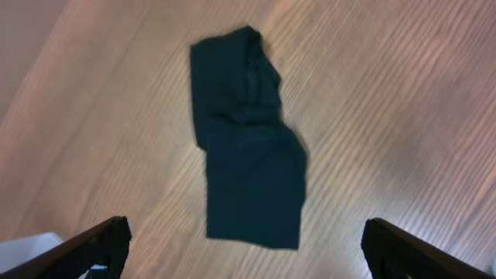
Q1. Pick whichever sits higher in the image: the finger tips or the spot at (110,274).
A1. the finger tips

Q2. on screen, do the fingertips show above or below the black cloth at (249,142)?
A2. below

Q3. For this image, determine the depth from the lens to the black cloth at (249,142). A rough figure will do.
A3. 389 millimeters

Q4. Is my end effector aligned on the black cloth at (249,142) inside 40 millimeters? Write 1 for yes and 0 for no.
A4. 0

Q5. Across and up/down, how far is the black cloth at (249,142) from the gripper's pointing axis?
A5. right: 3 millimeters, then down: 97 millimeters

